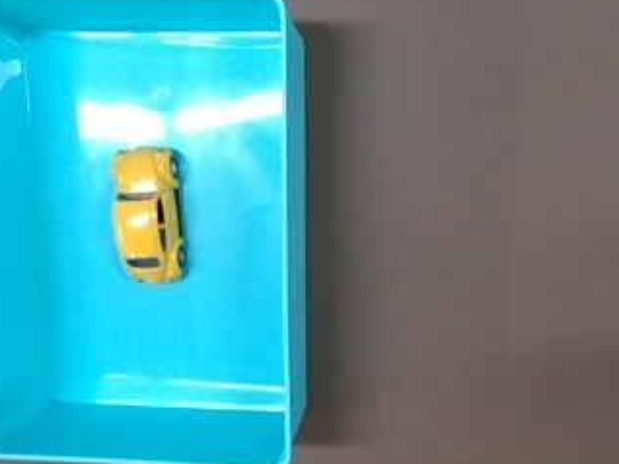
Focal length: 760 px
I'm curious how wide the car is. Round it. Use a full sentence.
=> Measured across, the car comes to 5 centimetres.
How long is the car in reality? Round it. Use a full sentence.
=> Judging from the image, the car is about 10 centimetres long.
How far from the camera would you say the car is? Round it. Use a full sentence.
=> From where the picture was taken, the car is about 57 centimetres away.
